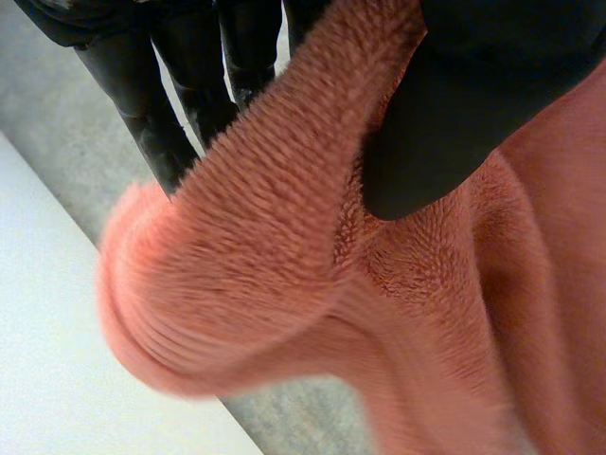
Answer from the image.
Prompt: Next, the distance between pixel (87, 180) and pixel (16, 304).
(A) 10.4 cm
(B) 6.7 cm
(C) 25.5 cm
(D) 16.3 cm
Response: C

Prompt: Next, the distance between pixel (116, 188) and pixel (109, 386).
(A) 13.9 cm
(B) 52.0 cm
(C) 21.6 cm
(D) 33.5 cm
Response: D

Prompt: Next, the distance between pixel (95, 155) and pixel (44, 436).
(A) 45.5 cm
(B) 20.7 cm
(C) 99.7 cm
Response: A

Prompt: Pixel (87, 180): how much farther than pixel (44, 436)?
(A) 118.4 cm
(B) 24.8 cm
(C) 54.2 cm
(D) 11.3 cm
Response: B

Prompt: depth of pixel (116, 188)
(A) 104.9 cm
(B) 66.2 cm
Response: B

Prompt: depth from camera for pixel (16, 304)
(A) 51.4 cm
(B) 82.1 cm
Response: A

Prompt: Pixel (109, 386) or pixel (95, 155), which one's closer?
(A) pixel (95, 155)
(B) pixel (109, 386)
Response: B

